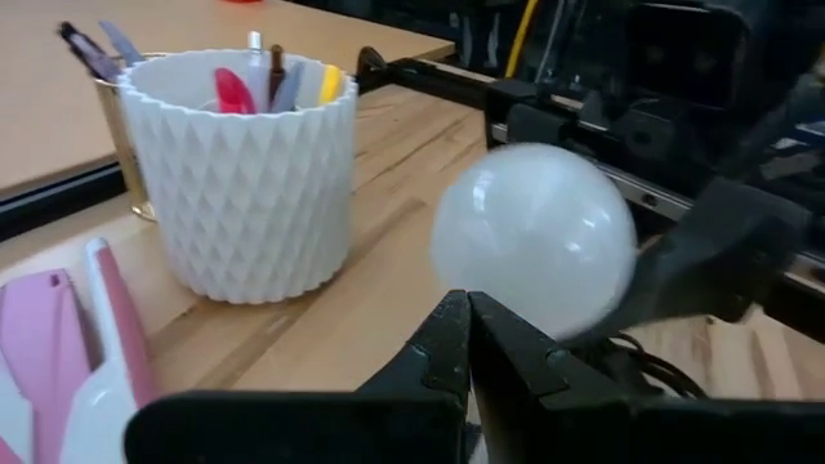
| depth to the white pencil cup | 196 millimetres |
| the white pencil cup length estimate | 154 millimetres |
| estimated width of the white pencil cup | 110 millimetres |
